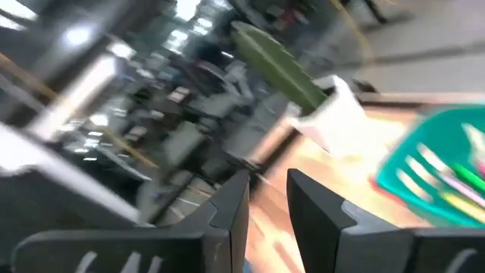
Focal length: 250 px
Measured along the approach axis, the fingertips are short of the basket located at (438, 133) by 0.250 meters.
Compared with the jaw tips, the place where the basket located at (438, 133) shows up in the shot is higher.
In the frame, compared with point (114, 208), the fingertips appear higher.
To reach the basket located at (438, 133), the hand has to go right.
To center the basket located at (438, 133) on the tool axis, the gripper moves 0.278 meters to the right and 0.068 meters down.
